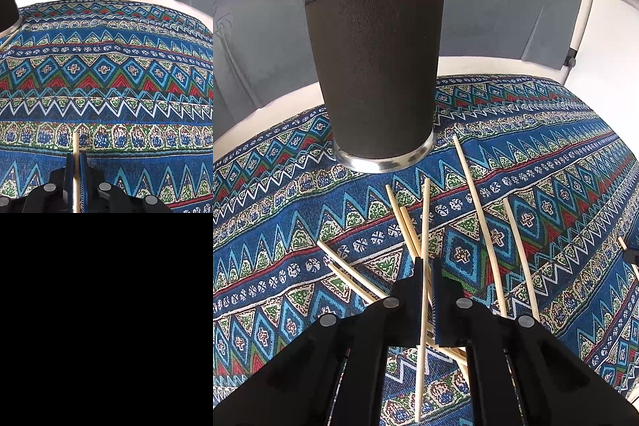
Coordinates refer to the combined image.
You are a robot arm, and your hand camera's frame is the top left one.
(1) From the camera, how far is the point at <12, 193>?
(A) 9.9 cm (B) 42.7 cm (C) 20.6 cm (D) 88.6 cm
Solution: (A) 9.9 cm
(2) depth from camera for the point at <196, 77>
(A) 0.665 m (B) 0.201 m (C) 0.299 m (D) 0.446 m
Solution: (B) 0.201 m
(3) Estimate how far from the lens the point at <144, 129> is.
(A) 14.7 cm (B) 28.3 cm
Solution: (A) 14.7 cm
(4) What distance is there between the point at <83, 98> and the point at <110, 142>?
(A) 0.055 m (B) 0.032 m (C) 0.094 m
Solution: (A) 0.055 m
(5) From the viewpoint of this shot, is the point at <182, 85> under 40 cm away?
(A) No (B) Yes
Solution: (B) Yes
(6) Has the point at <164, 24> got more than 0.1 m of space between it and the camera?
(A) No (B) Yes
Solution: (B) Yes
